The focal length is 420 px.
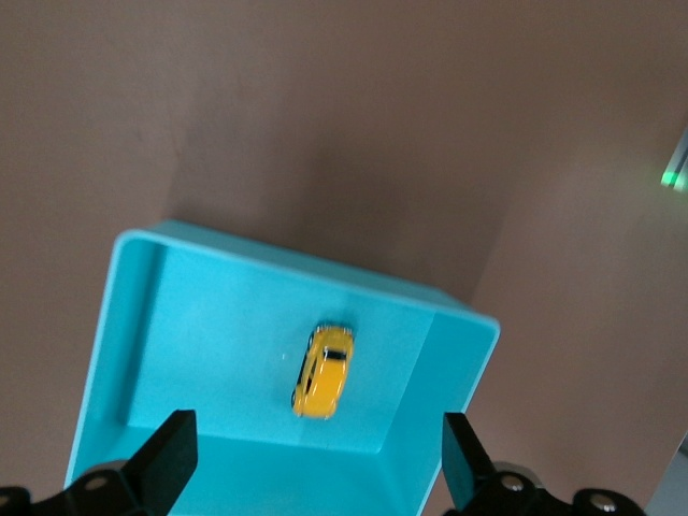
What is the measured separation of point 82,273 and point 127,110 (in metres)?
0.151

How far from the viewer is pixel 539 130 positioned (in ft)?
1.419

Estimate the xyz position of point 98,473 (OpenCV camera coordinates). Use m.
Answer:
(-0.064, 0.054, 0.106)

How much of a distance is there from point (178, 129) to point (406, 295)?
0.801ft

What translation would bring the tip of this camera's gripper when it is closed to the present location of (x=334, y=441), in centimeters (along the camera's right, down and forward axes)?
(-0.4, 14.7, 32.2)

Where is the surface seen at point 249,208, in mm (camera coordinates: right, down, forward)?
(-91, -51, 389)

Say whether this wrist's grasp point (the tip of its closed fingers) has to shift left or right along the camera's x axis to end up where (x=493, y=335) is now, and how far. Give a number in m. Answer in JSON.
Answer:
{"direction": "right", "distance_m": 0.141}

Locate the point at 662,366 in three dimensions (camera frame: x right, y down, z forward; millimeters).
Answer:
(441, 145, 578)

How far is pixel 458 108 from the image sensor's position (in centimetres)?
40.7

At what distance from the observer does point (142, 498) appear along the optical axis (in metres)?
0.111

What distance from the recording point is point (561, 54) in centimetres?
41.4

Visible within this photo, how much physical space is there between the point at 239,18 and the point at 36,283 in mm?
290

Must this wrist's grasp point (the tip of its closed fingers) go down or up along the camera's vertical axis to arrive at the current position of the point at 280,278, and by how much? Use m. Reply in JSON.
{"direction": "up", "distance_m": 0.046}

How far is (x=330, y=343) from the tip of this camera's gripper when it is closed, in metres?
0.260

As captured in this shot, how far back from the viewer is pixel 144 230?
28.9 cm

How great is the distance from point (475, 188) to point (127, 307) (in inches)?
13.73

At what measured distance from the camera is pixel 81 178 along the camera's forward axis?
35.1 cm

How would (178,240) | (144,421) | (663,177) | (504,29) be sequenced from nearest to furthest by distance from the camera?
(178,240), (504,29), (144,421), (663,177)

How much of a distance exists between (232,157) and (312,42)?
122 mm

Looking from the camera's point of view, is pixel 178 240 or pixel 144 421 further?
pixel 144 421

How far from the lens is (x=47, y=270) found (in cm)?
36.6

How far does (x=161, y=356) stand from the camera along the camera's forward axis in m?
0.408

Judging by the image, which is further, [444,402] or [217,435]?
[217,435]

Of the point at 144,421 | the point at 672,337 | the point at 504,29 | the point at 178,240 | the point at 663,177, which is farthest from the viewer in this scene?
the point at 672,337

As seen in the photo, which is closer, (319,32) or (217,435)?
(319,32)

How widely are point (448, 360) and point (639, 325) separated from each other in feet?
1.009

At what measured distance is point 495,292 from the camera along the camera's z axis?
479 millimetres
